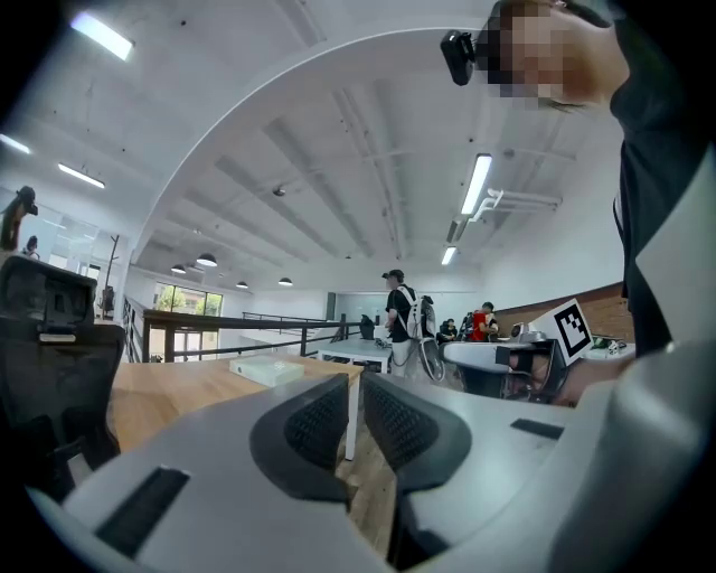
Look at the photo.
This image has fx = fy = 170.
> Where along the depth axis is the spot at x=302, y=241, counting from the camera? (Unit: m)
6.03
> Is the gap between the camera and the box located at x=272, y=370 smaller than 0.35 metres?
No.
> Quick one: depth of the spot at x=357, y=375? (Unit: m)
1.07
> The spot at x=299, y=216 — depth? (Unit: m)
4.58
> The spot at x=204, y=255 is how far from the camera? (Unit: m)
3.37
